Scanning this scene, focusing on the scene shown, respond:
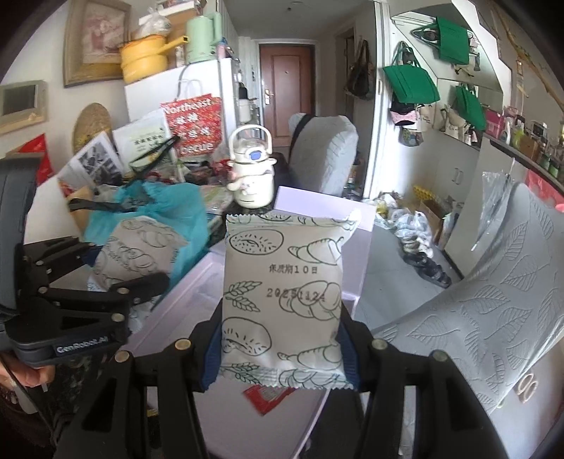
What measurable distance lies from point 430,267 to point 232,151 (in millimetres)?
1455

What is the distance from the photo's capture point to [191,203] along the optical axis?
0.311 metres

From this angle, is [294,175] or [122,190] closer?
[122,190]

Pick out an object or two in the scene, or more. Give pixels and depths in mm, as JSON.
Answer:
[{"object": "matching packet", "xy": [282, 293], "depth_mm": 88}]

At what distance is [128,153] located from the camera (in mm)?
514

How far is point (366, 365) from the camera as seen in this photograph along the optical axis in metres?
0.065

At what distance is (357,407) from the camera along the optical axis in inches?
7.45

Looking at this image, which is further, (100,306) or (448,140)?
(448,140)

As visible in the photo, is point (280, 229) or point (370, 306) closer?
point (280, 229)

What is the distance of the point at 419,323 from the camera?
522 mm

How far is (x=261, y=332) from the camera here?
0.083 meters

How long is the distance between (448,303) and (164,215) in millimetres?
757

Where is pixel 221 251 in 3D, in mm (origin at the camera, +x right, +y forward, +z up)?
(-86, 314, -11)

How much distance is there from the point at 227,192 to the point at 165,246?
1.391ft

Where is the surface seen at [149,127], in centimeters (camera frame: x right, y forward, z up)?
(-42.8, 54.2, 38.3)

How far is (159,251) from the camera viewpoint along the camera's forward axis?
0.150 metres

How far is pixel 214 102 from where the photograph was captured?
2.311ft

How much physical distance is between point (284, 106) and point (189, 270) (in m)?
3.827
